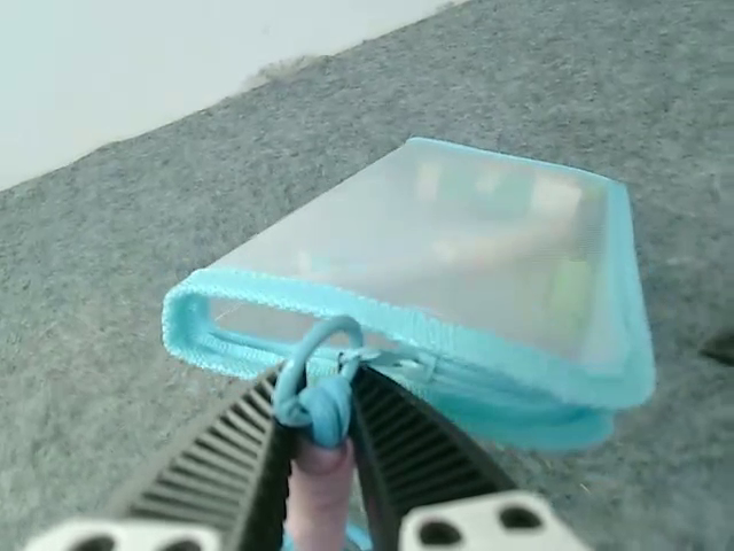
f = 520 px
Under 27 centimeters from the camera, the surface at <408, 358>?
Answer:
Yes
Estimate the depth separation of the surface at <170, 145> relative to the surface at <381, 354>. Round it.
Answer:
About 23 centimeters
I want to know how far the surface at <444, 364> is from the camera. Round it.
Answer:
About 14 centimeters
